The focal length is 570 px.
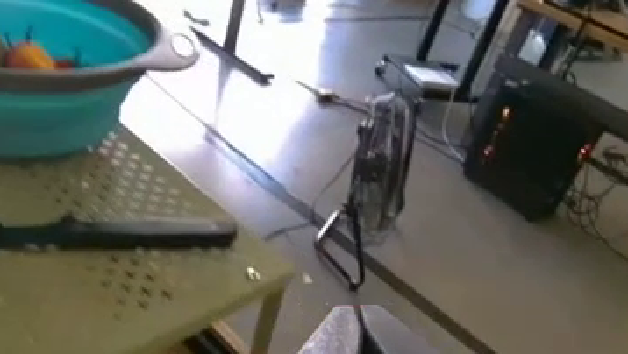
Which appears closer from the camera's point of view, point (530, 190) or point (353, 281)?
point (353, 281)

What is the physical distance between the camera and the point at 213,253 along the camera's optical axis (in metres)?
0.35

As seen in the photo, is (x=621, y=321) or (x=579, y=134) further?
(x=579, y=134)

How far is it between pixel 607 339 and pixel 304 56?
2434 mm

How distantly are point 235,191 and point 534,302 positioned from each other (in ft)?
4.12

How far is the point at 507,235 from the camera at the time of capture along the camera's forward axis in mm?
2593

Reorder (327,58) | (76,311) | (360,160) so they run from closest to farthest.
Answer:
(76,311) → (360,160) → (327,58)

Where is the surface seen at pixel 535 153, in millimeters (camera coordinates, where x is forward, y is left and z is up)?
(2750, -1068, 110)

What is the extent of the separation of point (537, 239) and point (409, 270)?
2.787ft

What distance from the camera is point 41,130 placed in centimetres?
35.1

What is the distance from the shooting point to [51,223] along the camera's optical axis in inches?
12.87

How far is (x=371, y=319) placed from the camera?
9.4 cm

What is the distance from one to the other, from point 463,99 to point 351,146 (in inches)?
44.79

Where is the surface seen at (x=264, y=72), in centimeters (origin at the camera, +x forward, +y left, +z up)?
(331.8, 28.6, 59.1)

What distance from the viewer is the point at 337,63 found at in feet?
12.42

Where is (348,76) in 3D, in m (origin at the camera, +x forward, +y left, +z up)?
(3.646, -0.216, 0.627)

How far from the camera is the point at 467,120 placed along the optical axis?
368.9 cm

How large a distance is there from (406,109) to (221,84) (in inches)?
55.69

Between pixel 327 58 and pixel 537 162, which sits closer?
pixel 537 162

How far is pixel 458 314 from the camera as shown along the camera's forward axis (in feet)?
6.58

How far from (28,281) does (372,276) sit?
1.83m

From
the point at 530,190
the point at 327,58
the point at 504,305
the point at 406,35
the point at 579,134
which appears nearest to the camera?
the point at 504,305

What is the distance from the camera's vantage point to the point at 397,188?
2059 millimetres
